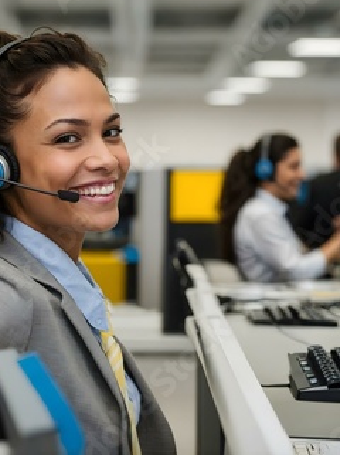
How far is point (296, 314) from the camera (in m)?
1.784
